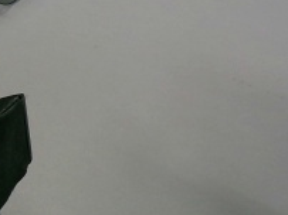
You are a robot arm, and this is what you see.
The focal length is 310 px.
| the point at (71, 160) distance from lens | 16.7 cm. |
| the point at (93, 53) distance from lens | 22.4 cm. |
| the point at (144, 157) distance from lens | 16.2 cm. |
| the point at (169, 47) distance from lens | 21.4 cm. |
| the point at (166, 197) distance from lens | 14.7 cm. |
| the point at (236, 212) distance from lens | 13.7 cm. |
